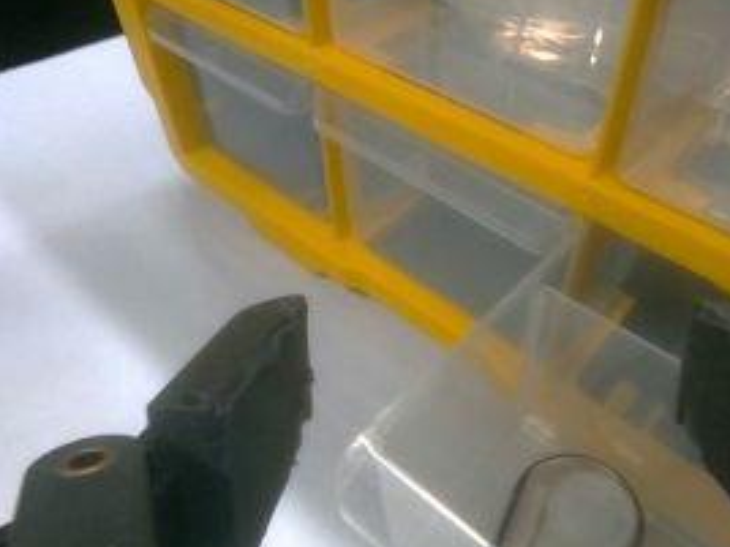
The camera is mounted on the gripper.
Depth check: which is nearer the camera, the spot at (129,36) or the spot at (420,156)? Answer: The spot at (420,156) is nearer the lens.
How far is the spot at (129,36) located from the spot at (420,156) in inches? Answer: About 7.7 inches, straight-line.
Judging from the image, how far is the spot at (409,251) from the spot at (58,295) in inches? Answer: Close to 7.0 inches.
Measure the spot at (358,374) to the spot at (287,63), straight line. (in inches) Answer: ~5.2 inches
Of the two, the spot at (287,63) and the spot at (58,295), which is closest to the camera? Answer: The spot at (287,63), it seems.
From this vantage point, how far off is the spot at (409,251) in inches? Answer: Maybe 10.3 inches.
